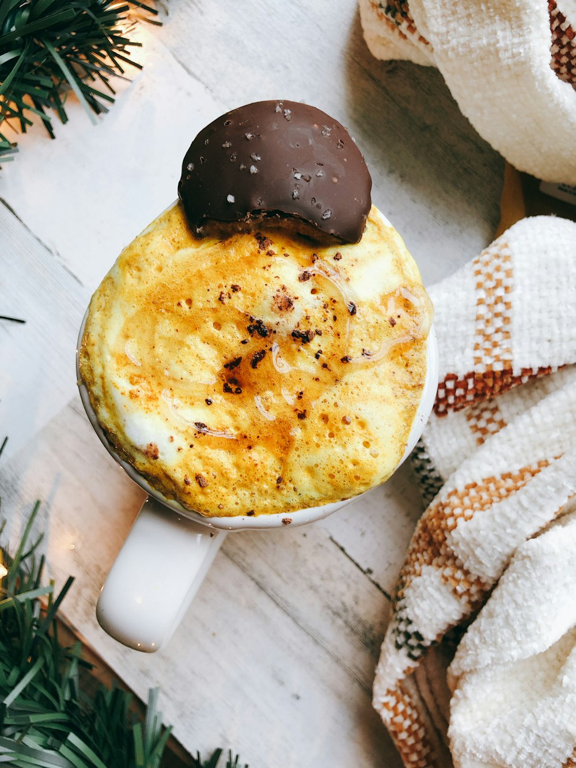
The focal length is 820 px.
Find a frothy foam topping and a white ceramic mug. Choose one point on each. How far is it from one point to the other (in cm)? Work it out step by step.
Frothy foam topping: at (259, 363), depth ≈ 21.3 cm
White ceramic mug: at (190, 542), depth ≈ 22.4 cm
Difference across the image ≈ 5.2 cm
Depth difference = 22.4 − 21.3 = 1.1 cm
Distance = √(difference across the image² + depth difference²) = √(5.2² + 1.1²) = 5.3 cm
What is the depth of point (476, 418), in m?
0.280
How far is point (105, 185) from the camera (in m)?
0.296
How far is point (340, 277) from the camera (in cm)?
21.1
